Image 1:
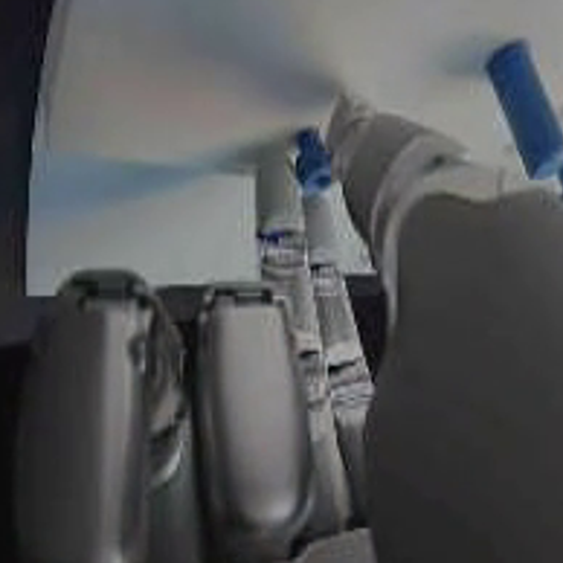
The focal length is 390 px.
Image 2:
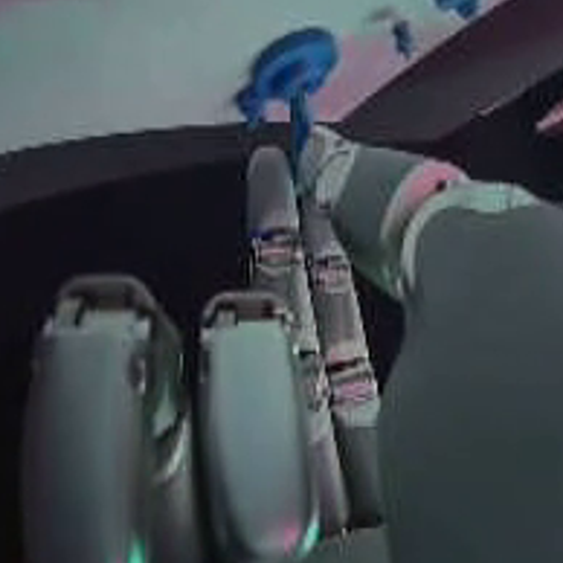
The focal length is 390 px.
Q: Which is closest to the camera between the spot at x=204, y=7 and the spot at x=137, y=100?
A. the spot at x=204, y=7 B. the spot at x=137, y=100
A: A
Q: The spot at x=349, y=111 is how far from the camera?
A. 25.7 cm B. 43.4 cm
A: B
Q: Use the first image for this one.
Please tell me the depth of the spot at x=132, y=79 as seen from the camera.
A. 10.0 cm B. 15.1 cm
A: A
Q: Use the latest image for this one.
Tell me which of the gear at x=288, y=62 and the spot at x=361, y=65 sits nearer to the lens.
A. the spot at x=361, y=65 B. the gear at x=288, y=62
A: B
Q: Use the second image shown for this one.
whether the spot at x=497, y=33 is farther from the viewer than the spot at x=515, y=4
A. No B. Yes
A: B
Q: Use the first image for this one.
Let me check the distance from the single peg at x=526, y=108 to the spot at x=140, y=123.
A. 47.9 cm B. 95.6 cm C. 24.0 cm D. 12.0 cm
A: D
